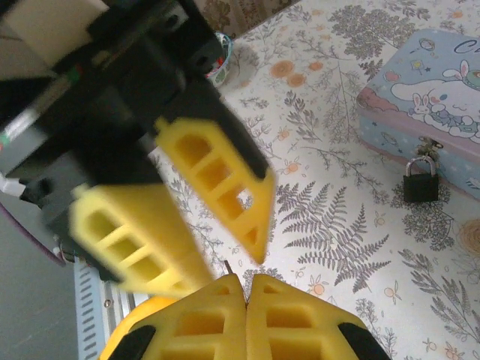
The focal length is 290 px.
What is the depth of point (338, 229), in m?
0.330
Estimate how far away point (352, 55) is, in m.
0.449
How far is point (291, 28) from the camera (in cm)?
53.2
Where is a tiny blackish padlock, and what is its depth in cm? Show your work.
Location: (421, 187)
Edge pixels: (421, 157), (421, 202)
Size in the image = 202 - 157 = 45 px
Actual size ≈ 4.8 cm
Distance = focal length × actual size / size in the image = 290 × 4.8 / 45 = 30.9 cm
